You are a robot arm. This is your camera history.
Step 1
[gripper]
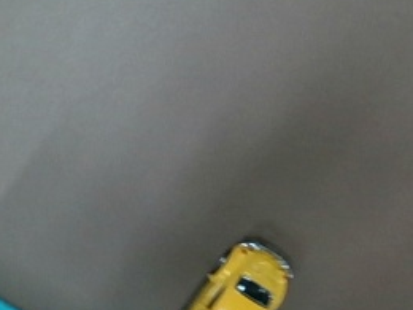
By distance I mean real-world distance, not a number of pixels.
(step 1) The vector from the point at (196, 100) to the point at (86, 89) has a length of six centimetres.
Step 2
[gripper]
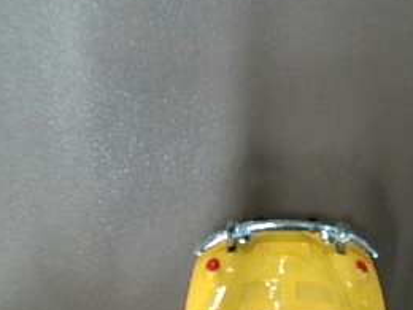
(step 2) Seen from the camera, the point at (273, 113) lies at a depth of thirteen centimetres.
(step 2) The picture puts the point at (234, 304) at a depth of twelve centimetres.
